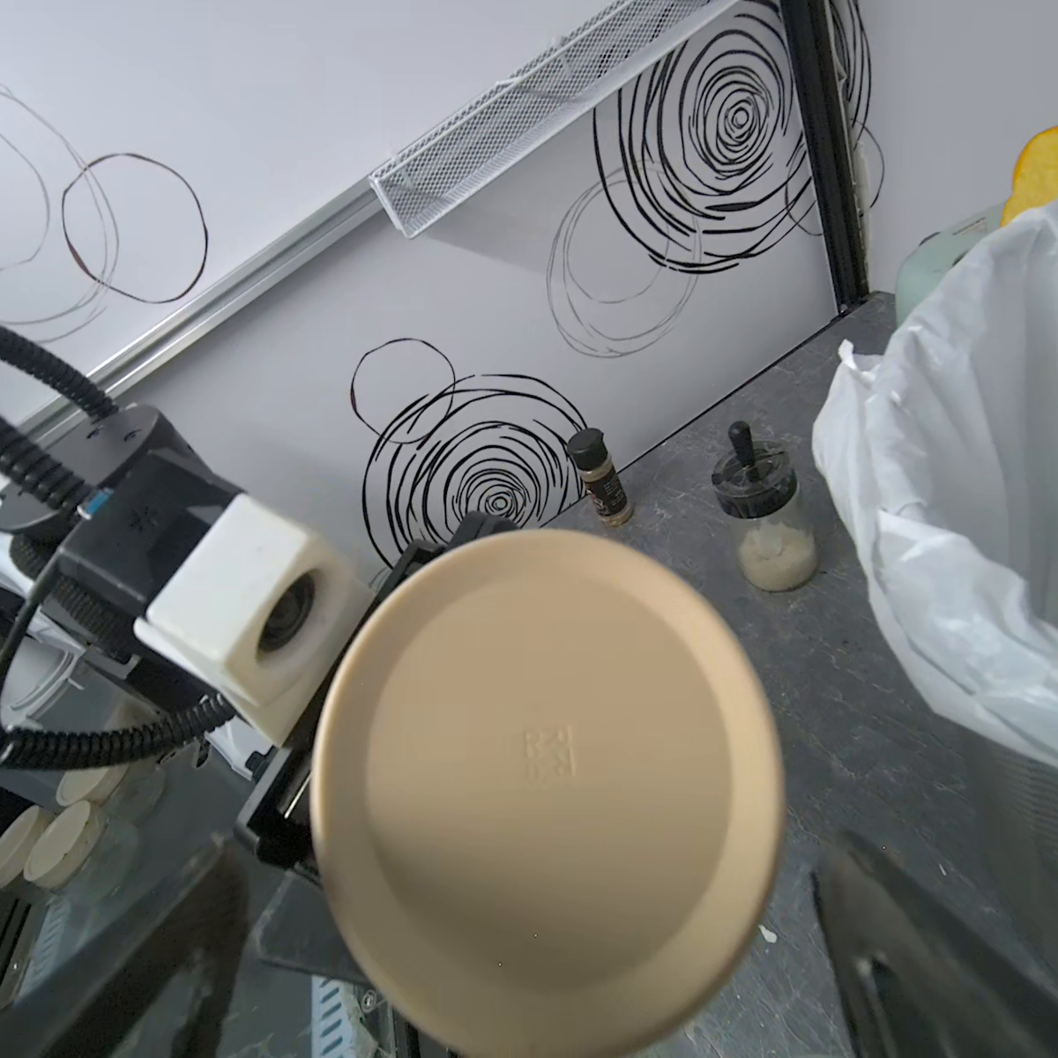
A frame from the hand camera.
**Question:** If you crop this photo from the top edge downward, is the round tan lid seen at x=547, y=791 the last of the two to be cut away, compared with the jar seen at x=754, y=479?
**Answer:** Yes

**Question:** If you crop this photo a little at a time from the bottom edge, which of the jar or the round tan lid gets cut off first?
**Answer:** The round tan lid

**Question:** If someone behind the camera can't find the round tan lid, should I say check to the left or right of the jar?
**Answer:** Left

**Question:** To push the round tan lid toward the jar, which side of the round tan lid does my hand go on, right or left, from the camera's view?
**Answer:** Left

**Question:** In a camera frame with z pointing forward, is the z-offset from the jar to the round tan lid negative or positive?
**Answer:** Negative

